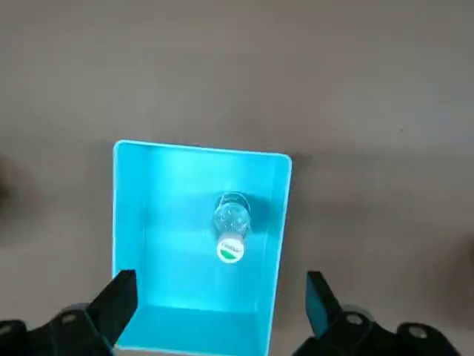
How wide is the lid seen at (231, 248), so I know how far to open the claw? Tell me briefly.
=> Looks like 3.0 centimeters.
Looking at this photo, is the lid seen at (231, 248) or the blue tray seen at (204, 305) farther from where the picture was taken? Tell me briefly.
=> The blue tray, I'd say.
